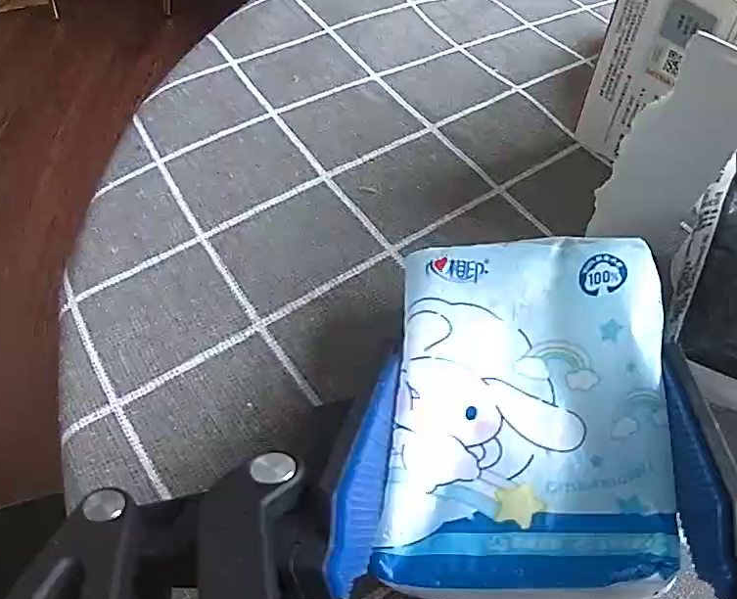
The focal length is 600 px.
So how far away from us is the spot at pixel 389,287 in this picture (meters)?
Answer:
approximately 0.152 meters
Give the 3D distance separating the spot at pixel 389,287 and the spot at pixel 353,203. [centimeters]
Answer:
approximately 2.9 centimeters
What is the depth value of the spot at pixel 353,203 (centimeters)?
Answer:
approximately 16.7 centimeters
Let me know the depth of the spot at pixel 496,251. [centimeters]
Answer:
approximately 12.6 centimeters
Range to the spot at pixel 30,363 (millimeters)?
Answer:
approximately 700 millimeters
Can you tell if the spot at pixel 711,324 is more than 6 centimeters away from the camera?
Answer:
yes
